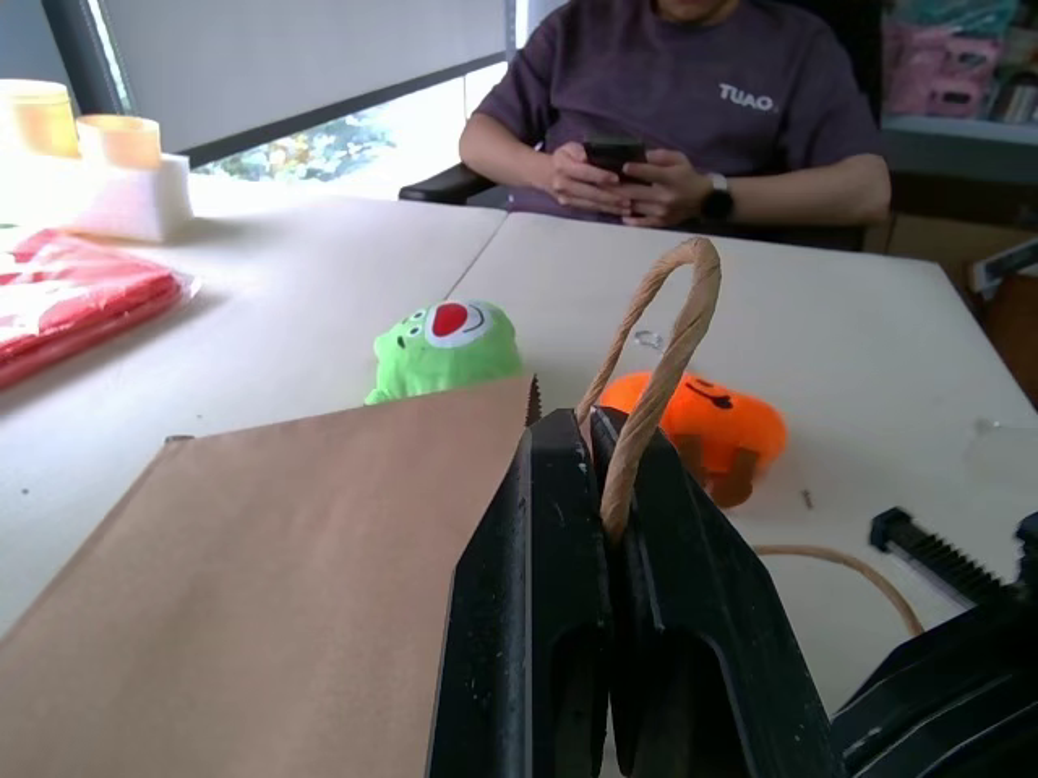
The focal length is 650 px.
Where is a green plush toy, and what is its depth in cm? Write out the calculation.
Position in the image: (451, 344)
Endpoints: (378, 360), (513, 331)
Span in pixels = sqrt((513 - 378)^2 + (360 - 331)^2) = 138 px
Real span ≈ 7.7 cm
Depth = focal length * real span / span in pixels = 650 * 7.7 / 138 = 36.3 cm
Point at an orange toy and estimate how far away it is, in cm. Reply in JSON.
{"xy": [725, 433], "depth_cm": 30.7}
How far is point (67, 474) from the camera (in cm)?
32.7
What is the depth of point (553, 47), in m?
0.964
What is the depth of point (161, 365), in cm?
40.8
